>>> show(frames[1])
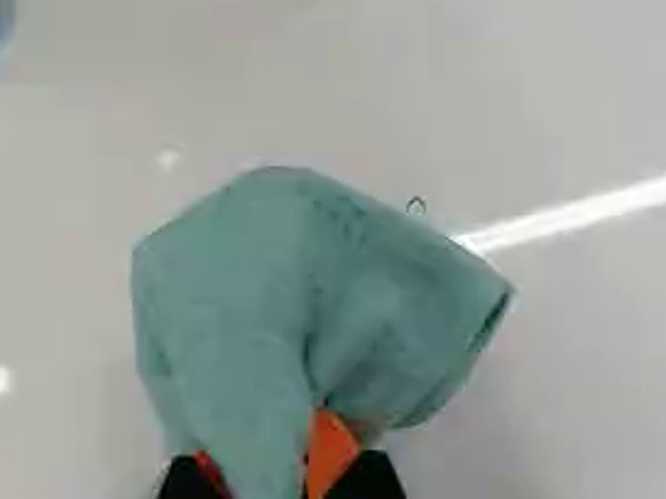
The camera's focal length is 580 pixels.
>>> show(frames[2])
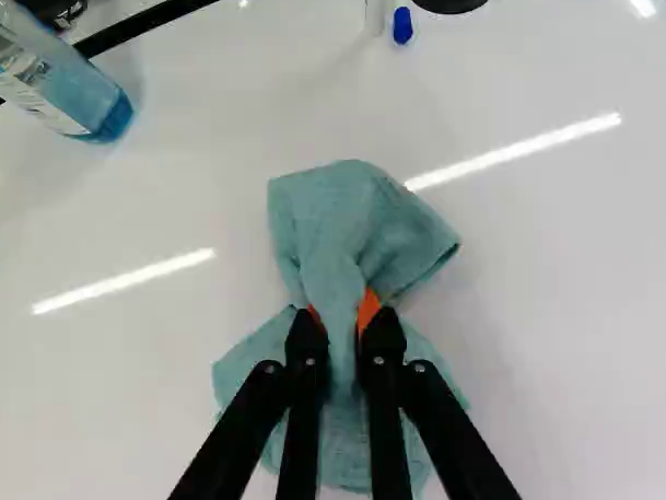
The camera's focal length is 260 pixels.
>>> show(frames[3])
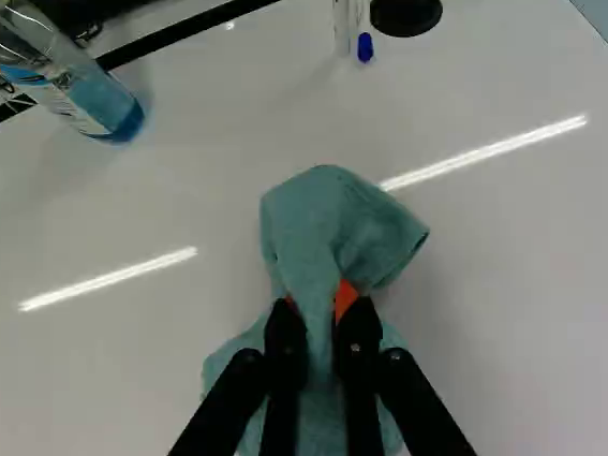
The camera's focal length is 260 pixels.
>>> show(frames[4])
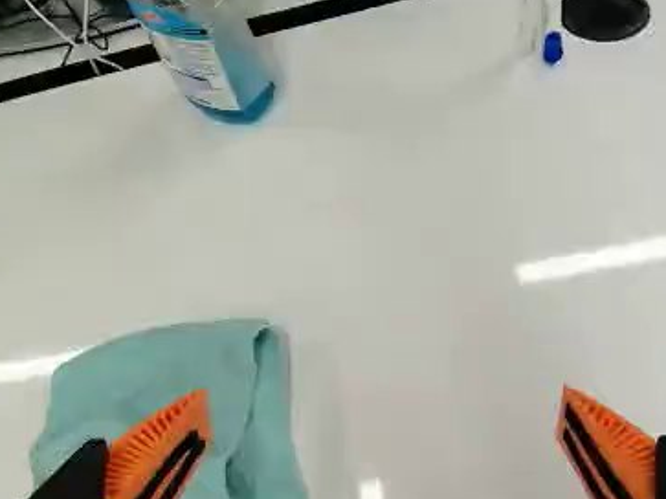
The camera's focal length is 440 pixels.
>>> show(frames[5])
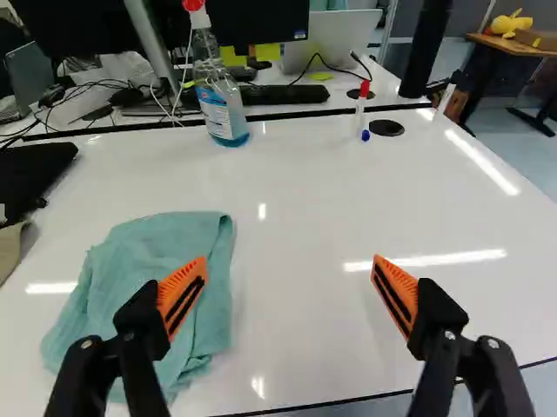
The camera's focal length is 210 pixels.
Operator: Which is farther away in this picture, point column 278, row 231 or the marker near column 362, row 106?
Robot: the marker near column 362, row 106
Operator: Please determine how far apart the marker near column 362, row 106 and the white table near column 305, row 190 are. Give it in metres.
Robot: about 0.245 m
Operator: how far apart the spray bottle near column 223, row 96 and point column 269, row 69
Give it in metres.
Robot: about 0.580 m
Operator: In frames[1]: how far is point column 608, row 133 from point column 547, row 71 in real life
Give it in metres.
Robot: about 0.052 m
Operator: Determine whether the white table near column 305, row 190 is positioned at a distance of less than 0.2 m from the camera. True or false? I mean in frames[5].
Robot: false
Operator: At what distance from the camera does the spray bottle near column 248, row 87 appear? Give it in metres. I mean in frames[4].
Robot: about 0.451 m
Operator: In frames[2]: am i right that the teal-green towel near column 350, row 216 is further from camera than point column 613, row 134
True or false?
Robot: false
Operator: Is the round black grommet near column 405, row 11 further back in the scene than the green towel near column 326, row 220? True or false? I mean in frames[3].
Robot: true
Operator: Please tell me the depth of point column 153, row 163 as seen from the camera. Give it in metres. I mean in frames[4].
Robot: about 0.476 m
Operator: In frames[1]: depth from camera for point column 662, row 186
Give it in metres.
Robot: about 0.332 m
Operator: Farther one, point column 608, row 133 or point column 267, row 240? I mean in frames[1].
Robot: point column 608, row 133
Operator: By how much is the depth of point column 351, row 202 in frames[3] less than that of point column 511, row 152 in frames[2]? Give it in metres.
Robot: 0.057 m
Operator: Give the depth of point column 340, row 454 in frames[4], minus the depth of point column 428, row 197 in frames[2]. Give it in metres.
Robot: 0.080 m
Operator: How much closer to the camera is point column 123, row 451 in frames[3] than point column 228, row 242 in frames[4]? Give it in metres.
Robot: 0.180 m
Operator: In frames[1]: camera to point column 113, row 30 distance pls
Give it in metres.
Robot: about 0.399 m
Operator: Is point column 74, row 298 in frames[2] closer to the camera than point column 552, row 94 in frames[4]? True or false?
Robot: true
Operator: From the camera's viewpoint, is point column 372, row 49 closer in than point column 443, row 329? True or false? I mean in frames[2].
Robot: false
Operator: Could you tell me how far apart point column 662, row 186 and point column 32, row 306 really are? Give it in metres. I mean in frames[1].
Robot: about 0.343 m
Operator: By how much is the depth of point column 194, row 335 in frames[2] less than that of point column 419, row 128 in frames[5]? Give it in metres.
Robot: 0.308 m
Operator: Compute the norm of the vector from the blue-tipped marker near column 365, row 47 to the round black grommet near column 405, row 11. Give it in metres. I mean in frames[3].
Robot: about 0.084 m
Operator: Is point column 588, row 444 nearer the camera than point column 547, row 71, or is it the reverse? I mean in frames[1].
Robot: point column 588, row 444
